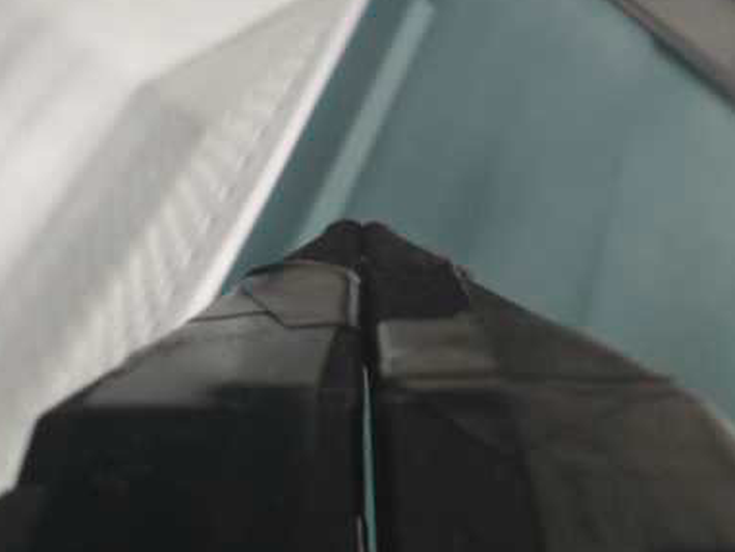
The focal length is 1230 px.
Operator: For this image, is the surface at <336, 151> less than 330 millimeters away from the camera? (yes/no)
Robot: No
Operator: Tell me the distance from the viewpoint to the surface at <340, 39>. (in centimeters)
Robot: Close to 42.8 centimeters.
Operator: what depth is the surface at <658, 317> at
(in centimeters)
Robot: 65.8 centimeters from the camera.
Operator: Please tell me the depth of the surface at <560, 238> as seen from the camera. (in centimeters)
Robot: Around 64.4 centimeters.
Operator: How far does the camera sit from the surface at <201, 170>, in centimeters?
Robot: Roughly 46.4 centimeters from the viewpoint.
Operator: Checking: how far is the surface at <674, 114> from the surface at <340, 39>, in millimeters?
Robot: Looks like 396 millimeters.
